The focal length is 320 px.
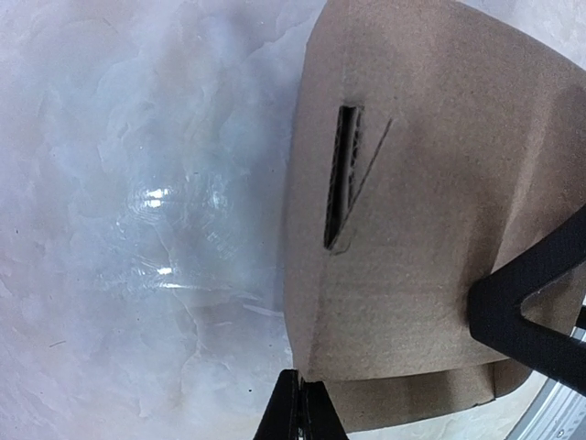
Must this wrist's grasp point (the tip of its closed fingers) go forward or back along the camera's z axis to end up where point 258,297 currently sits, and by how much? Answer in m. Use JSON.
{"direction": "forward", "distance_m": 0.038}

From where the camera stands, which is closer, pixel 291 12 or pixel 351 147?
pixel 351 147

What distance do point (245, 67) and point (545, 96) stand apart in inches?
4.13

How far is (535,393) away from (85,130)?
332 mm

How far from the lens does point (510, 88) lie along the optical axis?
0.065m

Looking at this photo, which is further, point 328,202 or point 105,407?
point 105,407

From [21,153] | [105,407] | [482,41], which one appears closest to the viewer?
[482,41]

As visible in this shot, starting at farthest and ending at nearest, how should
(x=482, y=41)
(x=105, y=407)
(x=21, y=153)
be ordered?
(x=105, y=407), (x=21, y=153), (x=482, y=41)

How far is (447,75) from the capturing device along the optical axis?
0.207ft

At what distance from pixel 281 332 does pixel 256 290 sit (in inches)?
0.91

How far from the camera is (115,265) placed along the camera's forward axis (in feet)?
0.399

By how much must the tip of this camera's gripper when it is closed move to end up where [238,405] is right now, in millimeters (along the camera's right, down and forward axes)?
(-29, 41, 47)

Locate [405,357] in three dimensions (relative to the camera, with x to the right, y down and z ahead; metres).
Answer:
(0.030, 0.037, 0.079)

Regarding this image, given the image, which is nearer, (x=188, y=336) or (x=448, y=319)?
(x=448, y=319)

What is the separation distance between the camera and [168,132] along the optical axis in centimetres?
11.6

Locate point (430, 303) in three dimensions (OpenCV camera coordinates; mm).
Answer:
(35, 21, 76)

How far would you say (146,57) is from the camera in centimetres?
11.0

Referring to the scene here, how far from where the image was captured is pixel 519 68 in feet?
0.208

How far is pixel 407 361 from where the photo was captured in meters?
0.080

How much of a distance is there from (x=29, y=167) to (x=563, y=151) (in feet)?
0.660

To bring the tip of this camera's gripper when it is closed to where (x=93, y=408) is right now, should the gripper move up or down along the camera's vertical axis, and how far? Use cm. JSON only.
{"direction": "down", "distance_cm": 5.1}

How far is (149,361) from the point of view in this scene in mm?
131

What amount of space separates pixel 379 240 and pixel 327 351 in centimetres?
3.0

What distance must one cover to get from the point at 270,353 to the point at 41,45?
17.8 cm

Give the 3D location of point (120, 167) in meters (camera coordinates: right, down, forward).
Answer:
(-0.069, -0.021, 0.116)

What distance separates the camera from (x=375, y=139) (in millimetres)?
65

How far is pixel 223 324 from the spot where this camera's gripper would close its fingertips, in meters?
0.050
